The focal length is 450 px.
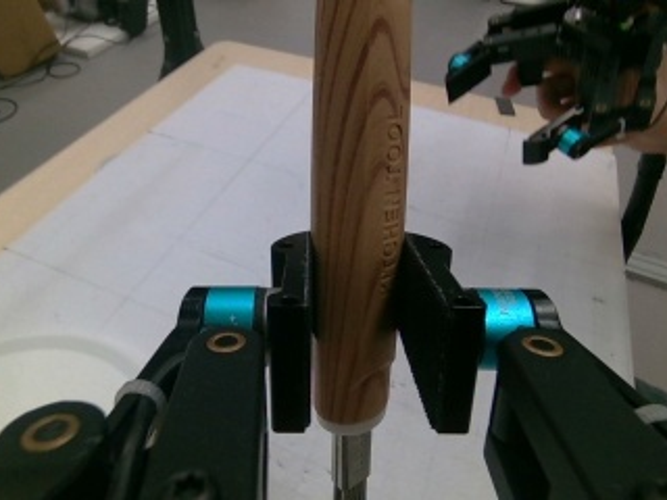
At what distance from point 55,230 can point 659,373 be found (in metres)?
1.322

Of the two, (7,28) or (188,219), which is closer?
(188,219)

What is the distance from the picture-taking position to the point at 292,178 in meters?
0.468

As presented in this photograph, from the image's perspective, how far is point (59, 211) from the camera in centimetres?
40.8

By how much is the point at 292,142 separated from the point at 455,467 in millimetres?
365

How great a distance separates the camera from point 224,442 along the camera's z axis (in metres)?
0.050

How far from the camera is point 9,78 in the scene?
71.35 inches

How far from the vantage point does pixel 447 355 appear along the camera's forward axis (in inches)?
3.08

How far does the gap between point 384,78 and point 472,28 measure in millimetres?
2816

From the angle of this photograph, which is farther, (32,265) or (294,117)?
(294,117)

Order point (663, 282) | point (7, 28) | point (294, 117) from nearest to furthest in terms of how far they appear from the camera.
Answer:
point (294, 117)
point (663, 282)
point (7, 28)

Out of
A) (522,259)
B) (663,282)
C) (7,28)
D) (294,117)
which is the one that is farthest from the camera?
(7,28)

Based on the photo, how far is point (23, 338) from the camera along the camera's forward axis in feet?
0.999

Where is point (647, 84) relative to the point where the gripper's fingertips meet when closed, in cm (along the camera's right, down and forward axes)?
(18.5, -10.8, 16.6)

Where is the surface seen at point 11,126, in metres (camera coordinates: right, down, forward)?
(-1.173, -0.452, 1.584)

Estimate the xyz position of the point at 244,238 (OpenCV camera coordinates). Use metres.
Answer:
(-0.080, -0.010, 0.404)

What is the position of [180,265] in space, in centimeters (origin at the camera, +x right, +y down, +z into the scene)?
(-12.9, 1.3, 37.6)

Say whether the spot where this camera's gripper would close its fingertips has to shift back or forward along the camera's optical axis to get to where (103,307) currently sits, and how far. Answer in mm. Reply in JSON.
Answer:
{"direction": "forward", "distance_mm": 227}

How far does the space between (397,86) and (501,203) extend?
0.412 m

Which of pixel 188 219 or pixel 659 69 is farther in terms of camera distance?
pixel 188 219

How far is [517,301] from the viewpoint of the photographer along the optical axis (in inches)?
3.28

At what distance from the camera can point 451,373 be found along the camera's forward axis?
0.261ft

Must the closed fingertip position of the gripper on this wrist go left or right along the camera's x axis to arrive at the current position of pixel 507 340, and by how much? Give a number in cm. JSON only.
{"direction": "right", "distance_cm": 2.3}

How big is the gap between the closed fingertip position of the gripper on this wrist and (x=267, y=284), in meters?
0.263

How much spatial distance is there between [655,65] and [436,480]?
0.285m

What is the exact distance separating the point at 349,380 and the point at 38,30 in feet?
7.713

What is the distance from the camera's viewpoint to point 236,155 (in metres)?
0.488
